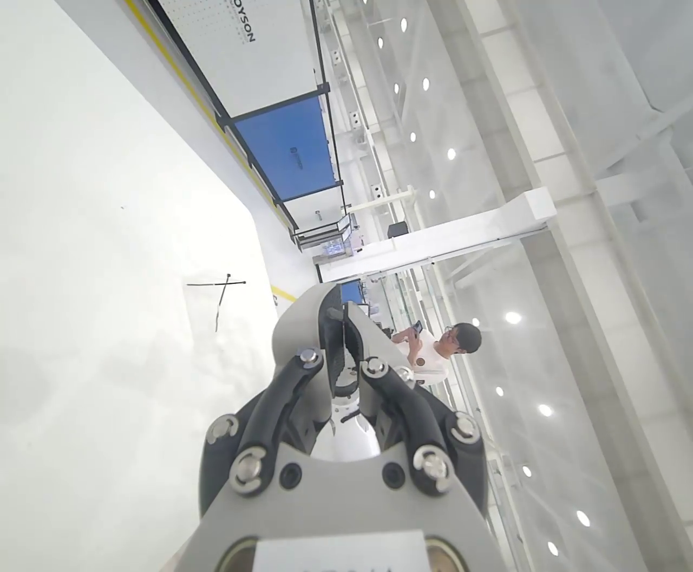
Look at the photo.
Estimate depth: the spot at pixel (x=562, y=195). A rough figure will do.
2.4 m
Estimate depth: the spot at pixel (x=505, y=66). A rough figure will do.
2.5 m
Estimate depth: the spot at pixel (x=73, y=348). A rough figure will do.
0.2 m
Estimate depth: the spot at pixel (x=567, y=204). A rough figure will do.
2.4 m
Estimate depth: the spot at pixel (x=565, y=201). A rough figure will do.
2.4 m
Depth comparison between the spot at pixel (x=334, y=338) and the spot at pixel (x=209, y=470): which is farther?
the spot at pixel (x=334, y=338)
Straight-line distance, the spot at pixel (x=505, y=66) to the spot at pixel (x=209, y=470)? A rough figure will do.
4.0 m
